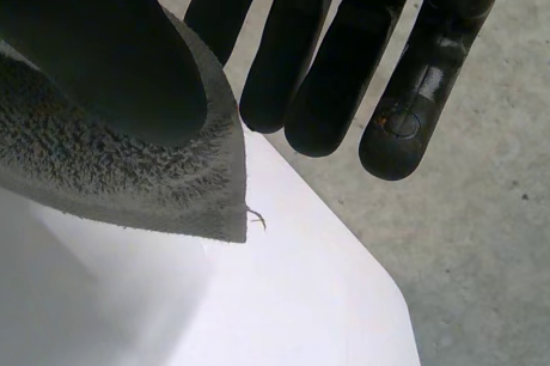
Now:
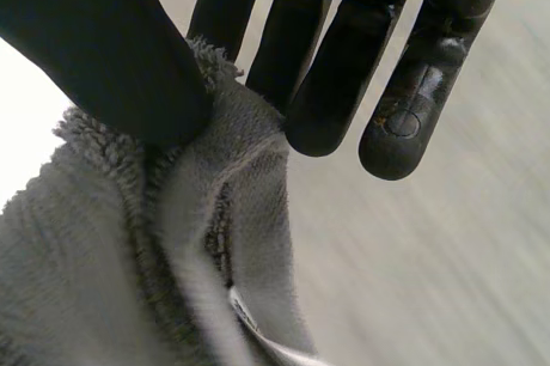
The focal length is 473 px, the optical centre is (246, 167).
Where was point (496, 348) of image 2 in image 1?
[482, 71]
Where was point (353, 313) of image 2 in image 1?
hidden
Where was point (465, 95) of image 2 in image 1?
out of view
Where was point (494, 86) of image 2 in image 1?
out of view
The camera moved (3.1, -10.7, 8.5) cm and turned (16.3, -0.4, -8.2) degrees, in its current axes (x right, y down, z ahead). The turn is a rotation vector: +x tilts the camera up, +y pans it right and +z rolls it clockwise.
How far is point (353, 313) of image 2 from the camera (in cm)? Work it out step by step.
In image 1: hidden, so can't triangulate
Estimated depth ≈ 55.0 cm
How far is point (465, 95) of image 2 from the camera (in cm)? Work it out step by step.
In image 1: out of view, so can't triangulate
Estimated depth ≈ 53.9 cm
